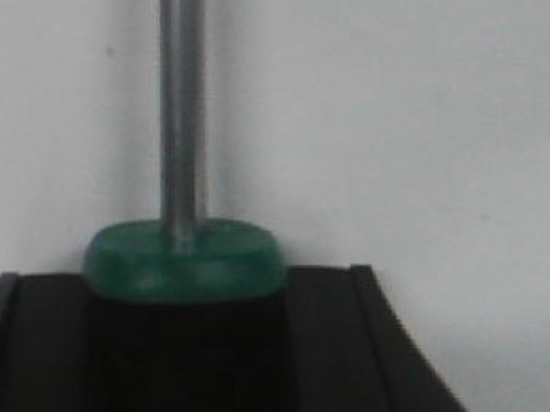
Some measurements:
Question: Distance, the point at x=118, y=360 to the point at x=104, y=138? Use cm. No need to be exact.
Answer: 3 cm

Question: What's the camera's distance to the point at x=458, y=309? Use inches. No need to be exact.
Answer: 5 in

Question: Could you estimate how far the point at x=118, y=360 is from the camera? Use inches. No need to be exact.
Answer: 4 in

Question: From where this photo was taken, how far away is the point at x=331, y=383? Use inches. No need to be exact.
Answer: 4 in

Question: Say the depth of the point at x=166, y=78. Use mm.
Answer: 112 mm

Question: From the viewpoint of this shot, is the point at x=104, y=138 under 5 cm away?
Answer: no

